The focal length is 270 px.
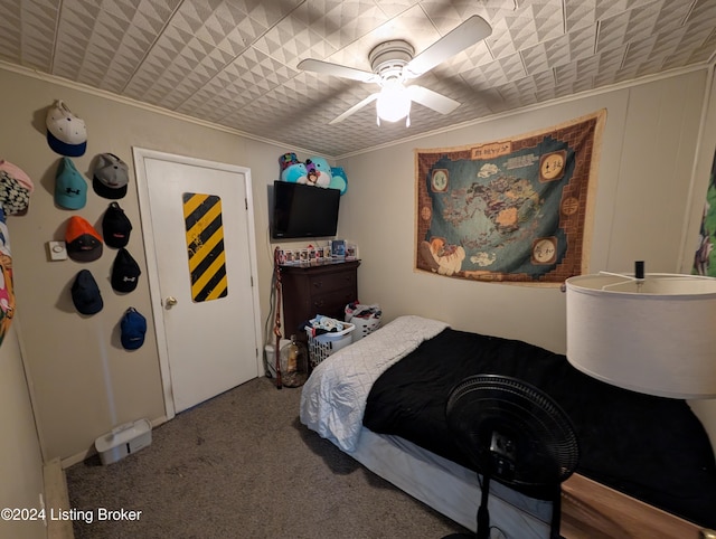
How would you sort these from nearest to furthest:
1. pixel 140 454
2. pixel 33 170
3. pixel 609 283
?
pixel 609 283 → pixel 33 170 → pixel 140 454

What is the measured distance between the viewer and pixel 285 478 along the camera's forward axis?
163 centimetres

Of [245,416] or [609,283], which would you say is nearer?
[609,283]

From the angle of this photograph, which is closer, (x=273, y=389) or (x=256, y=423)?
(x=256, y=423)

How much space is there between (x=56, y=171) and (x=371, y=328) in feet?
8.51

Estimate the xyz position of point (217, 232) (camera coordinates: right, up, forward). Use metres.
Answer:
(-1.23, 0.33, 2.33)

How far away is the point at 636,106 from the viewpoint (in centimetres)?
169

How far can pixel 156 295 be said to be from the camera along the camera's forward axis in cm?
202

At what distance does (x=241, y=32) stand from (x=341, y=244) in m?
2.18

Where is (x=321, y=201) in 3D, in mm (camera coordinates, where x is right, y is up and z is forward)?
(-398, 741, 2914)

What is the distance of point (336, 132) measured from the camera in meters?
2.46

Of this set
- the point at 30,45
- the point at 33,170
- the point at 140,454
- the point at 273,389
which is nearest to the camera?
the point at 30,45

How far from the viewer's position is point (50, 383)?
166cm

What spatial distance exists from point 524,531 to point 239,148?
10.3 ft

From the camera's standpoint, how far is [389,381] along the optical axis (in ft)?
5.44

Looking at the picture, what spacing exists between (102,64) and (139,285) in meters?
1.34

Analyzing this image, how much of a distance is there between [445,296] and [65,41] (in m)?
2.96

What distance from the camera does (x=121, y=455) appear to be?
5.83ft

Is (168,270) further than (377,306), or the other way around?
(377,306)

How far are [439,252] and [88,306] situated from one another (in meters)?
2.67

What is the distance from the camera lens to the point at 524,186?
2.07 metres

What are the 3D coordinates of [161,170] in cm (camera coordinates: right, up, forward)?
(-147, 74, 200)

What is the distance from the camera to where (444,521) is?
1.37m
